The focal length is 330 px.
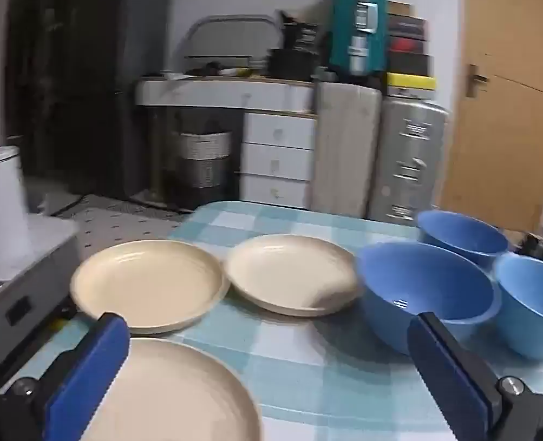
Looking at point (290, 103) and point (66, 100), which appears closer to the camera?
point (290, 103)

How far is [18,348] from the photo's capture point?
49.3cm

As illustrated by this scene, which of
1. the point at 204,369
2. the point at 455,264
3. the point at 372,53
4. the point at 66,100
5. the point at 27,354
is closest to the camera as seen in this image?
the point at 204,369

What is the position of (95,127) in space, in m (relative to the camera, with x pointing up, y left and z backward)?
(0.560, 1.065, -1.763)

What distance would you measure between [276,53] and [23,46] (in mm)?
1929

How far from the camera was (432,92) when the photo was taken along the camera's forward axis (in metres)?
1.49

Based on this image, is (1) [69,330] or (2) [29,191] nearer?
(1) [69,330]

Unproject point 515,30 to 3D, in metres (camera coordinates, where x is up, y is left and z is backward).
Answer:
(1.261, -1.630, -1.494)

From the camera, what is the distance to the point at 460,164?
6.289 ft

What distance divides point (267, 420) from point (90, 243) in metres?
1.43

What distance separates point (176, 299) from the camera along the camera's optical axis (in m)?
0.39

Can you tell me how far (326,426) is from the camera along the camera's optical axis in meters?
0.24

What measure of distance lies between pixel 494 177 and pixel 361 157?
1.13 meters

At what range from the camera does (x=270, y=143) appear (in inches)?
64.69

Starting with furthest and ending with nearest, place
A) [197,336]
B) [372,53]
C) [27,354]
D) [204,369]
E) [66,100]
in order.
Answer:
[66,100], [372,53], [27,354], [197,336], [204,369]

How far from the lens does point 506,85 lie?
1657 millimetres

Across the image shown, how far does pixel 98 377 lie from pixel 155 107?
1.92 metres

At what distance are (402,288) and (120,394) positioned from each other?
1.109ft

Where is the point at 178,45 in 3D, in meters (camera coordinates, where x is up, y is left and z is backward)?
(1.184, 0.624, -1.974)

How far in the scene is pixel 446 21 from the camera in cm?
160.6

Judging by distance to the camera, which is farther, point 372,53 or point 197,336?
point 372,53

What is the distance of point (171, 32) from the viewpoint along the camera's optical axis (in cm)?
194.8

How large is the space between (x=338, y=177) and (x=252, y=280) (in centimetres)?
127.3
